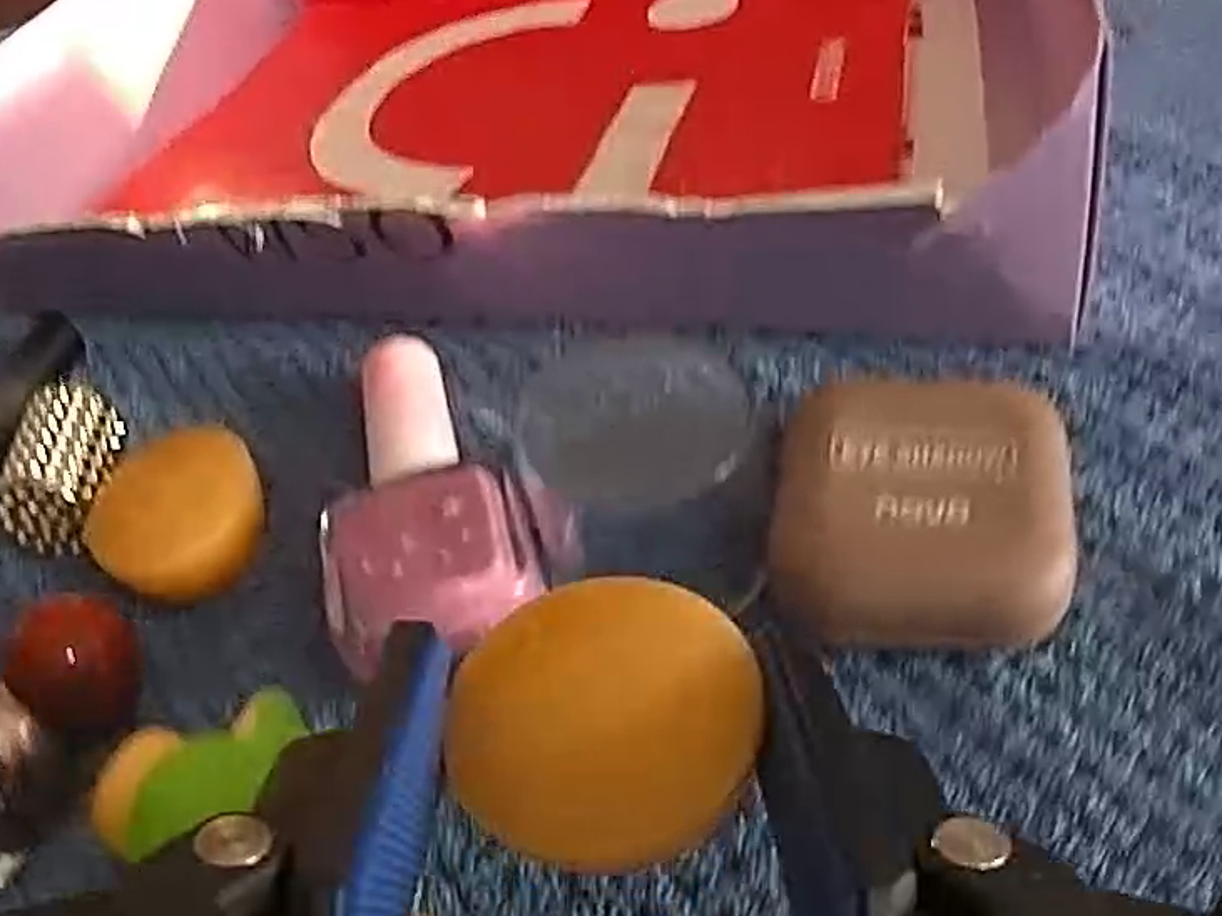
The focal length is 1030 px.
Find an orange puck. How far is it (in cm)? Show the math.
Location: (602, 717)
Opposite edges: (455, 695), (756, 755)
Size in the image = √((756 - 455)² + (755 - 695)²) = 307 px
True size ≈ 3.3 cm
Distance from the camera = focal length × true size / size in the image = 1030 × 3.3 / 307 = 11.1 cm
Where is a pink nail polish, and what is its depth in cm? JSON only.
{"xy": [425, 550], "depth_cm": 16.2}
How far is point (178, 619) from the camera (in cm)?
18.5
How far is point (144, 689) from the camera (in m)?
0.17
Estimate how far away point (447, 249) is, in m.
0.21
